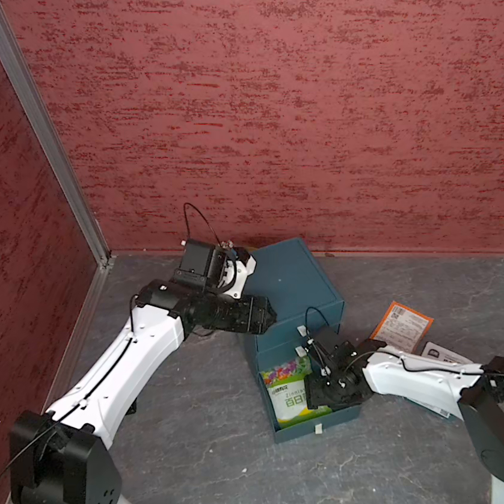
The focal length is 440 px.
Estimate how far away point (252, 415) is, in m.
0.937
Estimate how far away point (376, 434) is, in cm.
91.0
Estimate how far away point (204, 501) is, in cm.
82.3
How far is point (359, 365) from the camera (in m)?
0.660
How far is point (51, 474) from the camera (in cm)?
46.1
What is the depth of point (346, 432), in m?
0.911
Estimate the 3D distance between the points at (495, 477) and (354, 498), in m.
0.362
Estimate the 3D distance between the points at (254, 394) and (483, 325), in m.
0.594
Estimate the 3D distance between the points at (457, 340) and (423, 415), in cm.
22.8
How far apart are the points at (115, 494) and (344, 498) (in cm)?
48.5
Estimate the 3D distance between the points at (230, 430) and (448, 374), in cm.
51.5
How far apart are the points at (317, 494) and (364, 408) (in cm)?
20.3
